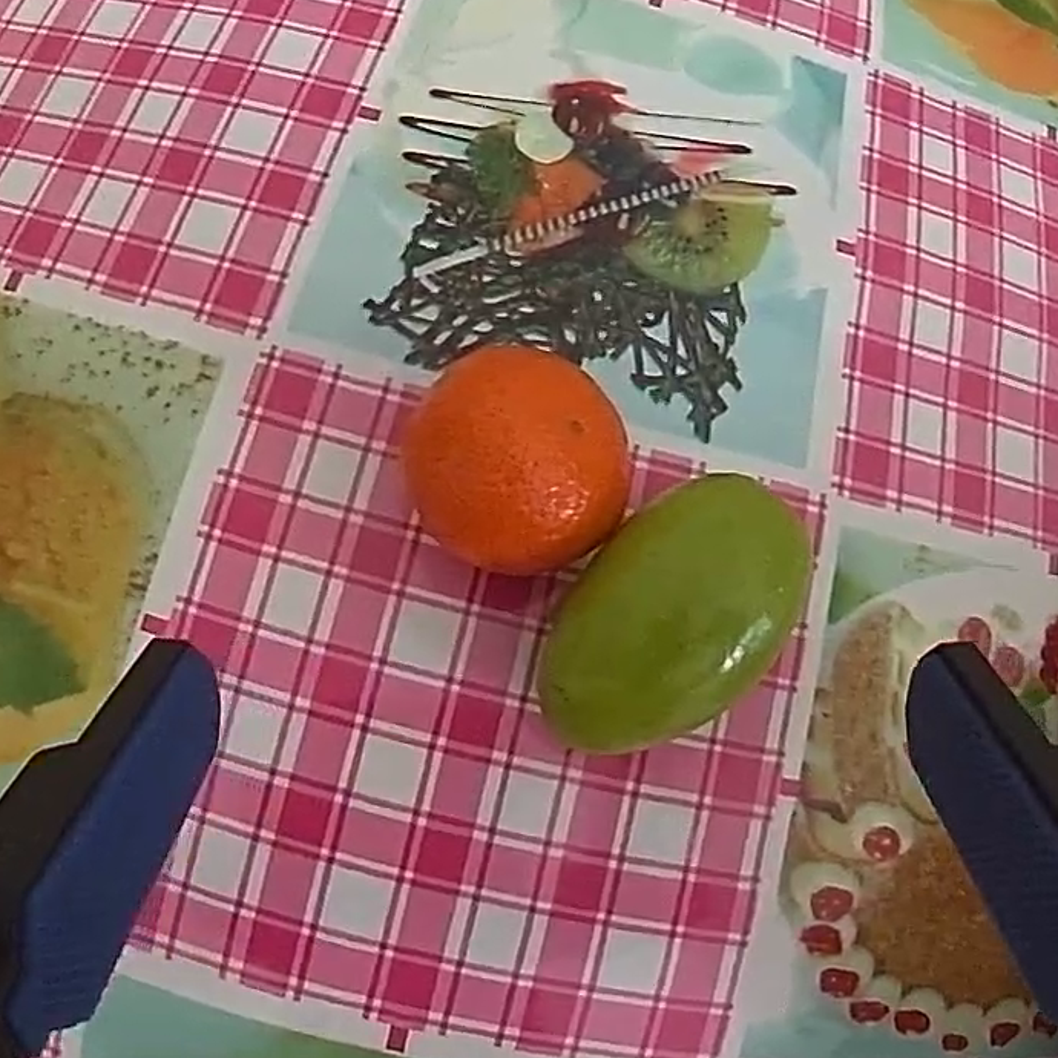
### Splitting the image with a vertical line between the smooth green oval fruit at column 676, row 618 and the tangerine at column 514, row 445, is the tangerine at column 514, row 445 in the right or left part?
left

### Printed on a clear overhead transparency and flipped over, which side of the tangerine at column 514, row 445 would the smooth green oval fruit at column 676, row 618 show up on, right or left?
left

